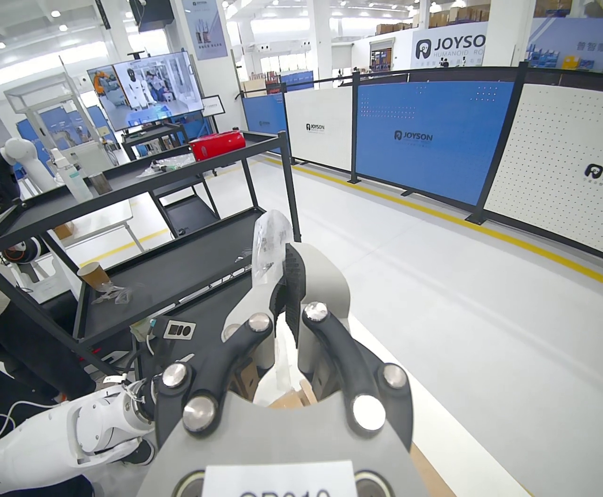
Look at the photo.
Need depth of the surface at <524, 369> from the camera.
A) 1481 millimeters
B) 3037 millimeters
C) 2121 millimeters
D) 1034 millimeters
D)
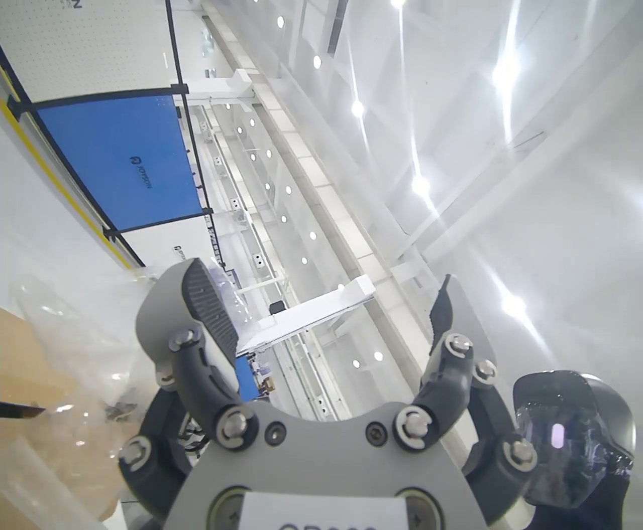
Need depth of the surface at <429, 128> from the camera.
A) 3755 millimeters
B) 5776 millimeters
B)
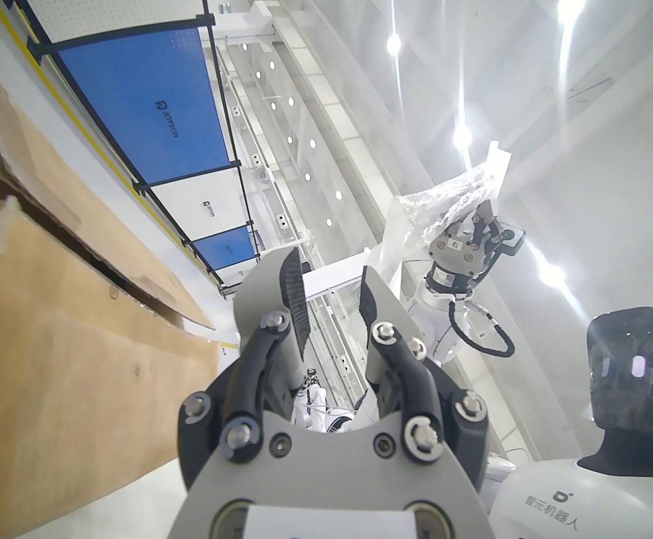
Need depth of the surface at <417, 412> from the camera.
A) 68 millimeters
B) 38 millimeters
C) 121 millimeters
A)
